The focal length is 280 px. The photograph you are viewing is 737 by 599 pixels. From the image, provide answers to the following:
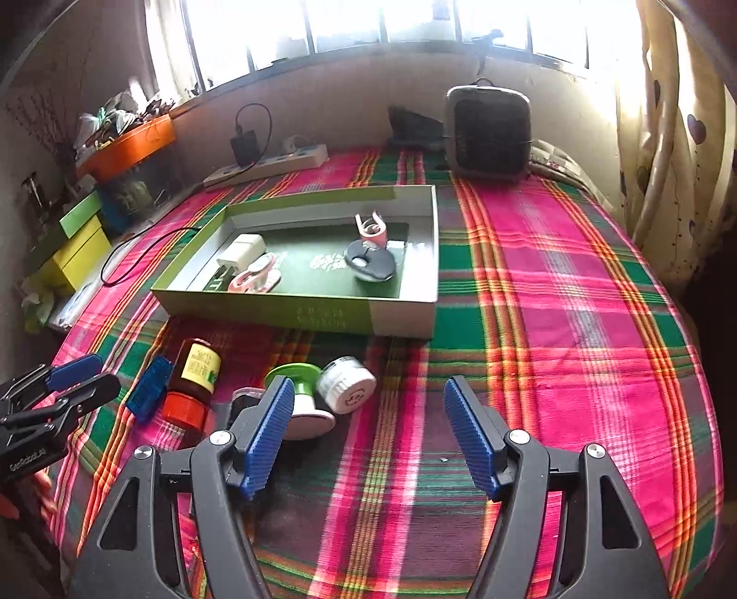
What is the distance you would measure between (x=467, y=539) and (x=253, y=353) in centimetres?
17.6

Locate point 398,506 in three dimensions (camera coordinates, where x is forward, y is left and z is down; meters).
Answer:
(0.112, -0.015, 0.095)

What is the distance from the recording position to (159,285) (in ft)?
0.703

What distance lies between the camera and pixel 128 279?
0.306 meters

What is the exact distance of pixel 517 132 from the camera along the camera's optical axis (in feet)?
0.887

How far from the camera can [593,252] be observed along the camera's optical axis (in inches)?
8.48

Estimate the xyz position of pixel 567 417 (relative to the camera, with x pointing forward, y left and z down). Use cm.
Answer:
(12.5, -11.6, 6.2)

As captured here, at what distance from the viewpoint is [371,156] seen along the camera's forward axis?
0.457 m

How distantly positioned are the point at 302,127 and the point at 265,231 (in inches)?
13.41

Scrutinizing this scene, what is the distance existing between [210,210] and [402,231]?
34.1 centimetres

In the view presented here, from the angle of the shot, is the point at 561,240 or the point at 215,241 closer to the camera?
the point at 561,240

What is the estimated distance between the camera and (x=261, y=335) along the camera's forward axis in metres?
0.199

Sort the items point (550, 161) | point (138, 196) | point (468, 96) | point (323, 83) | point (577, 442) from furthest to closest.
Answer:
1. point (138, 196)
2. point (323, 83)
3. point (550, 161)
4. point (468, 96)
5. point (577, 442)

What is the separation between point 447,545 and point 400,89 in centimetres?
60.9

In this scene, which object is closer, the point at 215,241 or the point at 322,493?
the point at 322,493

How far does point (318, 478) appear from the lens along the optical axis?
127 mm

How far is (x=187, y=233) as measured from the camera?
0.355 m
